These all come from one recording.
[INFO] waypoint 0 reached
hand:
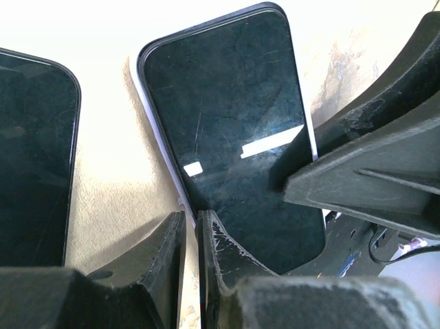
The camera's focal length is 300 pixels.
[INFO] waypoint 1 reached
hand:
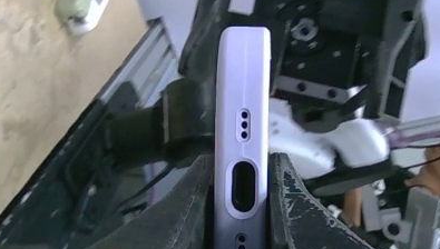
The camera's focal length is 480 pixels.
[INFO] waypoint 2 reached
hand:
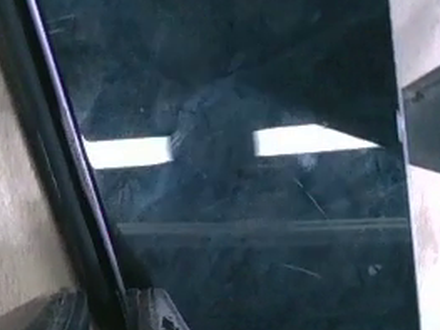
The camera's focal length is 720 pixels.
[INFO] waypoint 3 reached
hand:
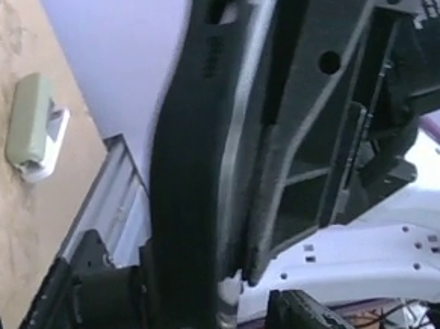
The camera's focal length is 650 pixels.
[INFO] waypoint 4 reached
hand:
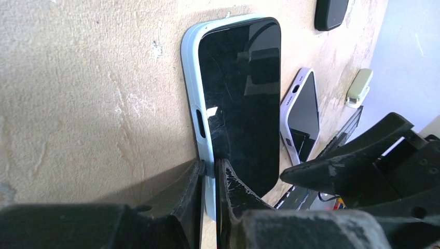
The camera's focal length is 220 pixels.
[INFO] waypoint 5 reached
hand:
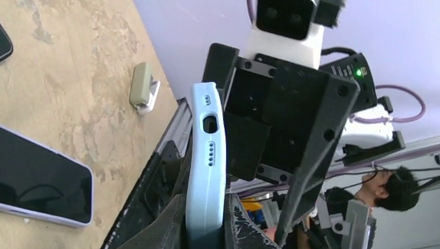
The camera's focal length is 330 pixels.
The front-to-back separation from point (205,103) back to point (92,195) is 26.6 cm.
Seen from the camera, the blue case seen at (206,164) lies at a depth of 11.2 cm.
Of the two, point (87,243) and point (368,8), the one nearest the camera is point (87,243).
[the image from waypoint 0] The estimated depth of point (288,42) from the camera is 13.7 cm.
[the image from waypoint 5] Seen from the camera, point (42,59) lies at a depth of 40.0 cm.
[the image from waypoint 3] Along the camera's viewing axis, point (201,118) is 10.6 cm out.
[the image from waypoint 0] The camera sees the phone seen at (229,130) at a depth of 14.2 cm.
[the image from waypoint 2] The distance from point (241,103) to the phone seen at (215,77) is 0.8 cm.
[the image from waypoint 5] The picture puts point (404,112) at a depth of 81.0 cm.
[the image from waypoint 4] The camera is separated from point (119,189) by 11.2 cm.
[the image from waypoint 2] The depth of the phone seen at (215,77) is 13.9 cm.
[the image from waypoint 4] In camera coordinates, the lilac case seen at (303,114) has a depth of 25.9 cm.
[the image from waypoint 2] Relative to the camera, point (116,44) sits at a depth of 12.7 cm.
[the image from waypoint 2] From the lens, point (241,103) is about 14.3 cm away.
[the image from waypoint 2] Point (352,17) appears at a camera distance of 15.3 cm.
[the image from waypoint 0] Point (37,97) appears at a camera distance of 10.5 cm.
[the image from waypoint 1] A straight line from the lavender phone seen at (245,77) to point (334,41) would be 21.0 cm long.
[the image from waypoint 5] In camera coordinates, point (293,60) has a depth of 25.6 cm.
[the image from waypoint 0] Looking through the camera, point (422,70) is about 15.8 cm away.
